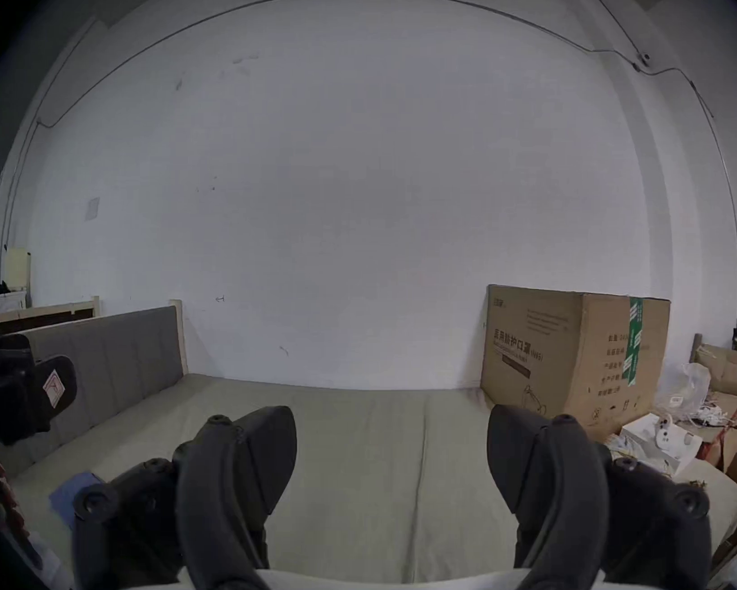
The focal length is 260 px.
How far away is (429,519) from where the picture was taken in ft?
1.272

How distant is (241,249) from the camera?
43.13 inches

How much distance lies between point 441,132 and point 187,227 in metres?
1.349

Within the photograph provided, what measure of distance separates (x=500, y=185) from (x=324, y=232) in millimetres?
854

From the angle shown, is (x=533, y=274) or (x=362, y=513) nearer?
(x=362, y=513)

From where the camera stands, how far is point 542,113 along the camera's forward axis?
97.2 centimetres

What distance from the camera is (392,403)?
96.4 cm

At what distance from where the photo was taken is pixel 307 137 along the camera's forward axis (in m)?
1.058

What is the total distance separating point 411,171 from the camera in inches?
41.73

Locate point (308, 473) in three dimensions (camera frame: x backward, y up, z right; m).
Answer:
(-0.539, -0.452, -0.162)

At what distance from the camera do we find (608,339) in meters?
0.477

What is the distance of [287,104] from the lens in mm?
1046

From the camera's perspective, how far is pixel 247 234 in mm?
1091

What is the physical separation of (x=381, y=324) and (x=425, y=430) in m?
0.492

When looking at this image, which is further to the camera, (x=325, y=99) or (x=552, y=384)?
(x=325, y=99)

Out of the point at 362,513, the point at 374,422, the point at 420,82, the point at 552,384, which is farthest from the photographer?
the point at 420,82

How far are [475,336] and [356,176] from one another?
90.6cm

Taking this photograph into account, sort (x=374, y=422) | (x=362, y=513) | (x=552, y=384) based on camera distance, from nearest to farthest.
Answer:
(x=362, y=513), (x=552, y=384), (x=374, y=422)

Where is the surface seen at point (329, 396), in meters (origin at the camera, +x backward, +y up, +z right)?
(-1.019, -0.427, -0.171)

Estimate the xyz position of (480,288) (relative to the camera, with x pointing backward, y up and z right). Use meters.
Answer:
(-1.085, 0.032, 0.508)

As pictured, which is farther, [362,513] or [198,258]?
[198,258]

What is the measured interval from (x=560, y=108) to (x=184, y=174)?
2.184m

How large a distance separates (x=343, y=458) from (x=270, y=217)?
99.8 centimetres
